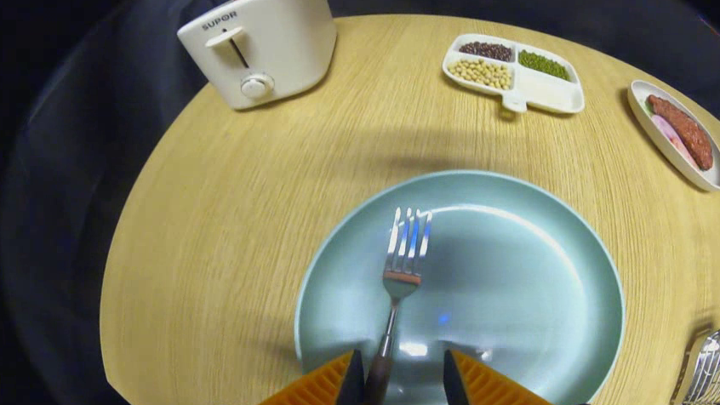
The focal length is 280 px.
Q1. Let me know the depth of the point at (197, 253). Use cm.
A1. 22.5 cm

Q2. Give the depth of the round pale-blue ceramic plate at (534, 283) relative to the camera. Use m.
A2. 0.149 m

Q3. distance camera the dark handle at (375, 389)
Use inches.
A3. 4.7 in

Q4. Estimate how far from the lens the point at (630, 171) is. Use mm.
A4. 177 mm

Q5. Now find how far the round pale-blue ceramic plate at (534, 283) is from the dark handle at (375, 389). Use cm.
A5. 12.6 cm

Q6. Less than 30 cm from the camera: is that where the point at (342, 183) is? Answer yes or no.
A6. Yes

